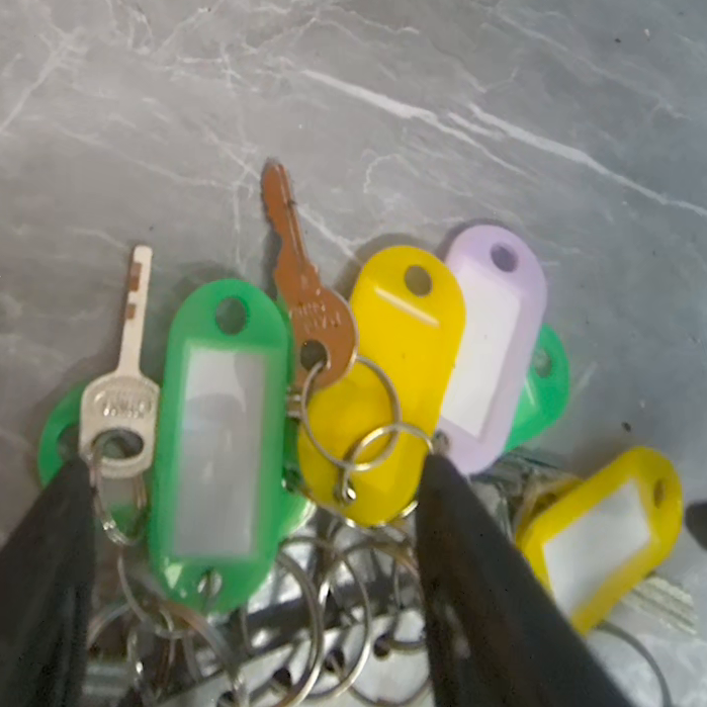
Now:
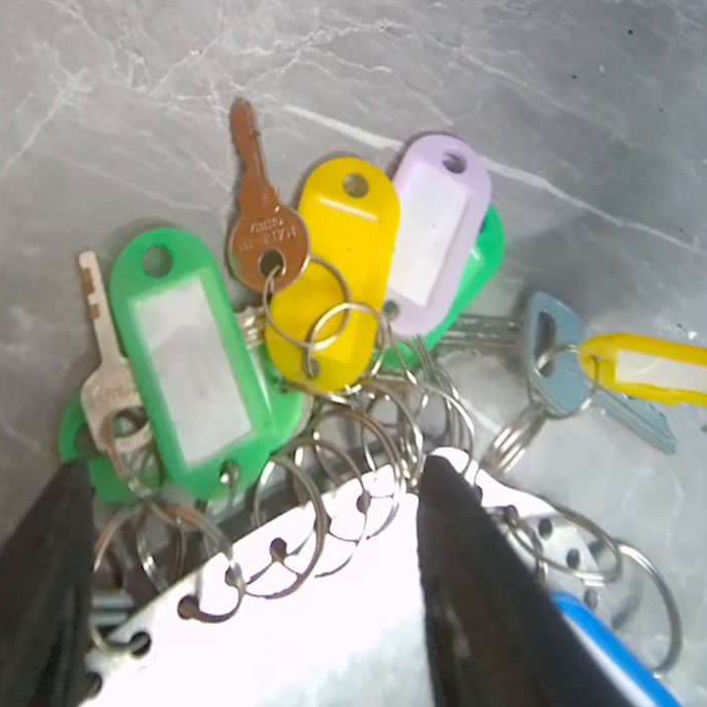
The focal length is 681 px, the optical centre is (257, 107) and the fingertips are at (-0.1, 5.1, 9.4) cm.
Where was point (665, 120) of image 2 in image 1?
out of view
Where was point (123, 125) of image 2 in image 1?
[124, 91]
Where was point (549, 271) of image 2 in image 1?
[587, 253]
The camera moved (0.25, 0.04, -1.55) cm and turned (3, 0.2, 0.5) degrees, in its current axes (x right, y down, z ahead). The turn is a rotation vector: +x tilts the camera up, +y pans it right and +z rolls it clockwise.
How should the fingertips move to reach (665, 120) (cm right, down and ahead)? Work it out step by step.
In image 1: out of view, so can't triangulate
Depth ≈ 19.5 cm
Right of the camera = (x - centre x) * depth / focal length = (665 - 257) * 19.5 / 681 = 11.7 cm
Down from the camera = (y - centre y) * depth / focal length = (120 - 107) * 19.5 / 681 = 0.4 cm
From the fingertips = (right, down, depth) - fingertips = (11.7, 0.4, 19.5) - (-0.1, 5.1, 9.4) = (11.8, -4.7, 10.1) cm
Would the fingertips close on that exact spot? no
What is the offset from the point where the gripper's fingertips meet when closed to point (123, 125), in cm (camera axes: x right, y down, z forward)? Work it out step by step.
In image 1: (124, 91)
Lens distortion: small
With the camera's turn undone = (124, 91) rotated by (-3, -0.2, -0.5) degrees = (122, 128)
Shift in y = 128 - 125 = 3 px, too small to triangulate
Depth ≈ 14.5 cm
Right of the camera = (x - centre x) * depth / focal length = (123 - 257) * 14.5 / 681 = -2.9 cm
Down from the camera = (y - centre y) * depth / focal length = (125 - 107) * 14.5 / 681 = 0.4 cm
From the fingertips = (right, down, depth) - fingertips = (-2.9, 0.4, 14.5) - (-0.1, 5.1, 9.4) = (-2.8, -4.7, 5.1) cm
Would the fingertips close on that exact spot? no
